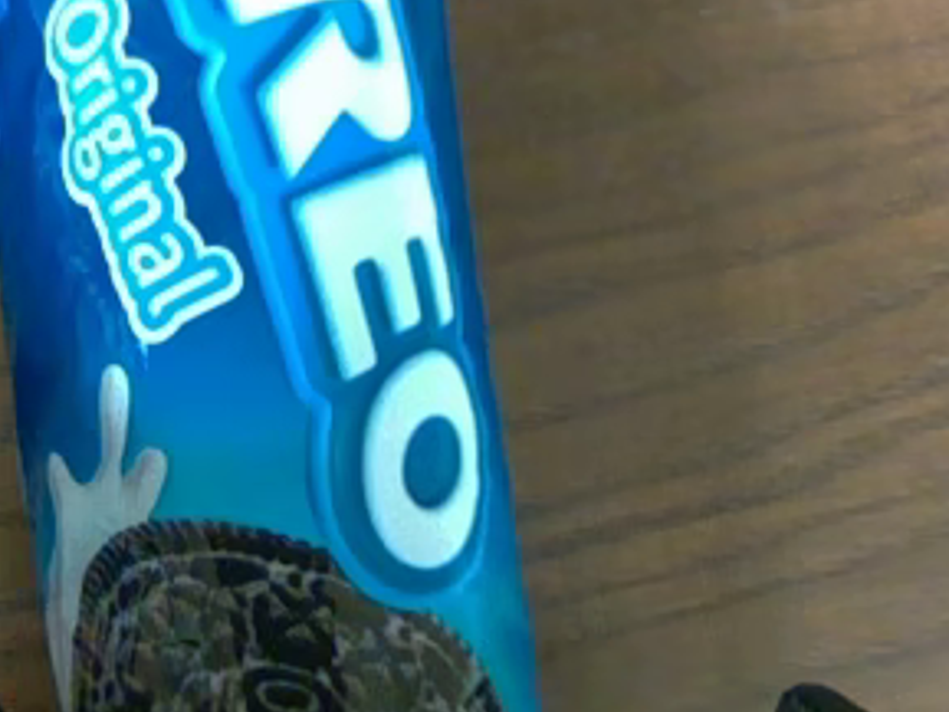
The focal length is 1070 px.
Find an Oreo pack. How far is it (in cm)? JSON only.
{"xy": [264, 467], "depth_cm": 8.1}
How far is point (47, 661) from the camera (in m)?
0.116
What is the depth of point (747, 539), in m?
0.130
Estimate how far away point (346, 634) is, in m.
0.080
